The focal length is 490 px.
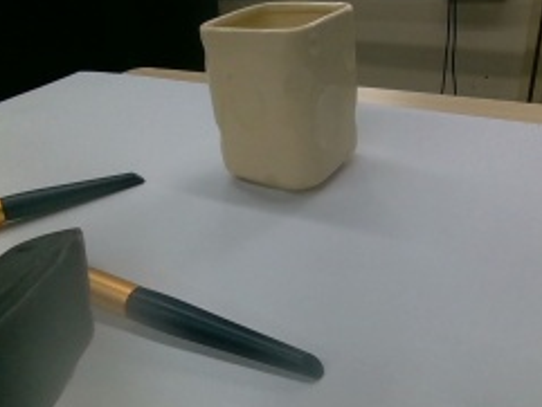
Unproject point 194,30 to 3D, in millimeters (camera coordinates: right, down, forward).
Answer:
(-213, -484, 1376)

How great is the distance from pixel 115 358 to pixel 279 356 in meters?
0.077

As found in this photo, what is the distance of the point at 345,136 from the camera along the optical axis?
0.335 metres

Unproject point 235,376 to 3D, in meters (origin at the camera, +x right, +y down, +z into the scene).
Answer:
(-0.015, 0.074, 0.207)

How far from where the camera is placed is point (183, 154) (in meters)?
0.411

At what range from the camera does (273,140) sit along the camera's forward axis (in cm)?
31.3

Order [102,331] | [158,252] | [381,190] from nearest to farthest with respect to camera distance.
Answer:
[102,331] → [158,252] → [381,190]

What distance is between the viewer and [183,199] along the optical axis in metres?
0.345

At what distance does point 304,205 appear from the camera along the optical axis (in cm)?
31.9

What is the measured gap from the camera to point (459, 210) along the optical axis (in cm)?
29.4

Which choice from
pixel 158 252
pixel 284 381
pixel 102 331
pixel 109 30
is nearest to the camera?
pixel 284 381

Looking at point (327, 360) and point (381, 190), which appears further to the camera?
point (381, 190)

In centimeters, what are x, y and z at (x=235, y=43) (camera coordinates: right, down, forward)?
(-2.1, -9.5, 29.3)

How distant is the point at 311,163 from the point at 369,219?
0.175 ft

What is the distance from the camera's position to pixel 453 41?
1406mm

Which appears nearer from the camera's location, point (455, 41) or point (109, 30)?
point (109, 30)

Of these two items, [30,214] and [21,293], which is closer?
[21,293]

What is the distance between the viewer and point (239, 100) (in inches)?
12.25

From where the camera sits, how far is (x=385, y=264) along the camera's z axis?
0.847ft

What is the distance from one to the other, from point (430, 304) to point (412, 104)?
319 mm

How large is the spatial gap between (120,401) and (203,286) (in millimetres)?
74

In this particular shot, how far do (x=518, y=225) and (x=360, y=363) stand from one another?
13.4 cm

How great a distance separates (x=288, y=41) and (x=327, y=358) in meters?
0.172
